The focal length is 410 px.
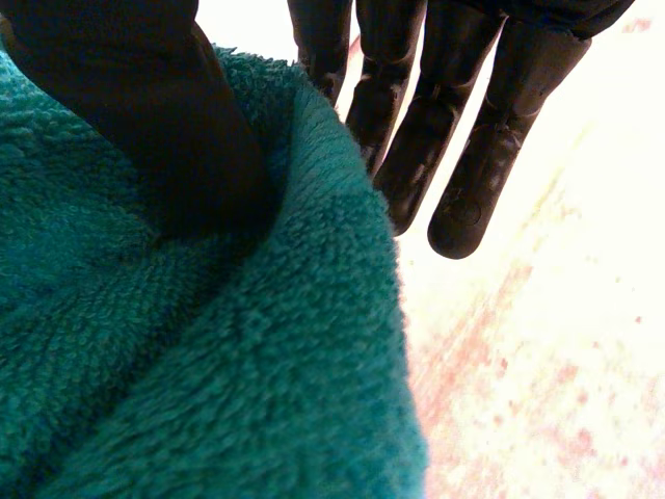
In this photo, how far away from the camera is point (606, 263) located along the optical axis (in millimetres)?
611

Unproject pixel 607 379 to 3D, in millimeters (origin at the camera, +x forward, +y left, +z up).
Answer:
(564, -387, -186)

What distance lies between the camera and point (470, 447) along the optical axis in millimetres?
608

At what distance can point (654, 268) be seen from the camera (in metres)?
0.582

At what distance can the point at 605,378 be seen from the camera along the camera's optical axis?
1.854 ft

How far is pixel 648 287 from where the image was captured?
0.578m

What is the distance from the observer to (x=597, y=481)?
1.749ft

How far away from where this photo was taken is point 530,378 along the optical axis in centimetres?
60.4

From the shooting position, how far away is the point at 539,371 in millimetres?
602

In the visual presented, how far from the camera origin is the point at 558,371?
1.942 feet
